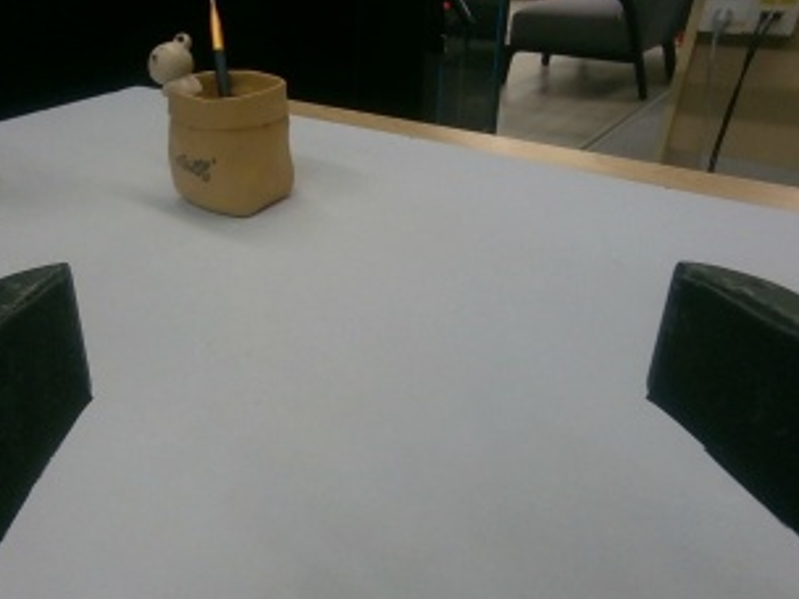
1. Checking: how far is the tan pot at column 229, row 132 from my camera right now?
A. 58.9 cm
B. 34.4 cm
B.
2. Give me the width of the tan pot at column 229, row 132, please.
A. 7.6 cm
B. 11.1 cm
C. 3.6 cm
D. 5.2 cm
A.
